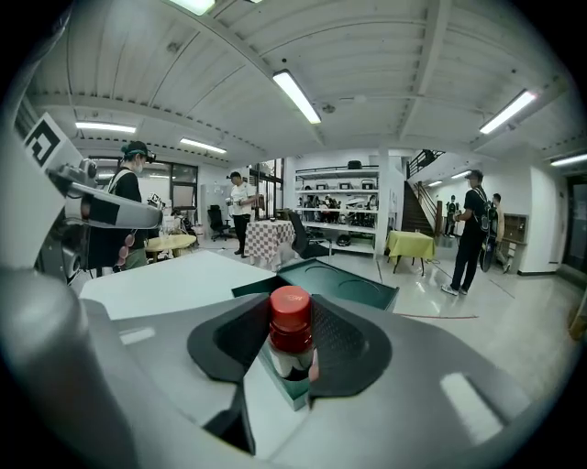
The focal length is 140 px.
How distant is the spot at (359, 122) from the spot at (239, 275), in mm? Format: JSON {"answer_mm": 3387}
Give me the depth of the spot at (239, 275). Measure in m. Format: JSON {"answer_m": 0.476}
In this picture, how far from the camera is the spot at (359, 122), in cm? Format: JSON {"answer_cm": 227.7}
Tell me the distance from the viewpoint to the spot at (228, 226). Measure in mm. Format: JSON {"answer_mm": 4448}
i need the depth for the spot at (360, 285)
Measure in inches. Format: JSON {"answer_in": 10.5}
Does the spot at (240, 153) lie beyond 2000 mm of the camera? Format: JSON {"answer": true}
